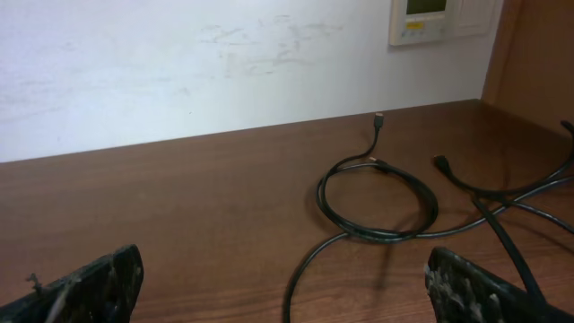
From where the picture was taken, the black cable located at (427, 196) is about 37.9 cm away.
